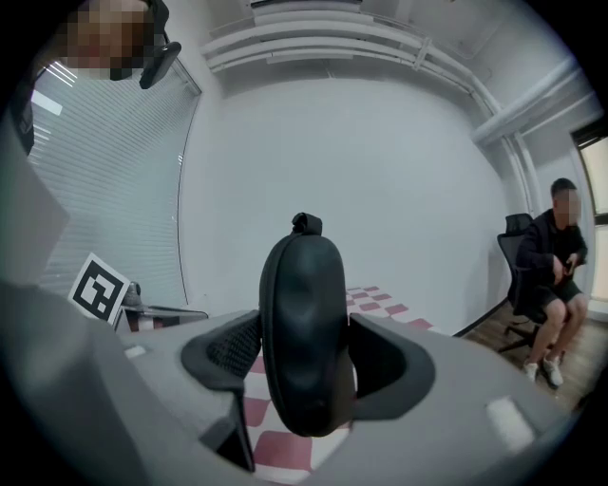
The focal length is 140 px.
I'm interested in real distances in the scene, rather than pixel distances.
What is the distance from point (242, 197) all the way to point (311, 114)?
2.698ft

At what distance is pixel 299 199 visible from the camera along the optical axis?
0.869 metres

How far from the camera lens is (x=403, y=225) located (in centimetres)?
82.8

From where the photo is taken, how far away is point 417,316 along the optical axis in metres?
0.385

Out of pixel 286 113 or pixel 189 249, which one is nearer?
pixel 189 249

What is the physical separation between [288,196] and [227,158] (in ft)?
1.901

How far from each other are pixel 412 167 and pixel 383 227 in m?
0.537

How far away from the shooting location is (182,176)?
0.617 metres

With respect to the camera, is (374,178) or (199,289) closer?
(199,289)

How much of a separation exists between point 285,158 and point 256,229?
1.672 feet

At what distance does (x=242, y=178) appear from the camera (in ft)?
2.924

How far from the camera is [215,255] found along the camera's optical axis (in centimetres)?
82.5

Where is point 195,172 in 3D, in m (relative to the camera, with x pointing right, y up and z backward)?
(-0.680, 0.430, -0.705)

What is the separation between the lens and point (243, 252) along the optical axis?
877mm

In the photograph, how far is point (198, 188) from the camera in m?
0.731

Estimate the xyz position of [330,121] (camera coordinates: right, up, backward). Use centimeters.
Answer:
(18.2, 90.1, -87.3)

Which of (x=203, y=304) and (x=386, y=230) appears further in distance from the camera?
(x=386, y=230)

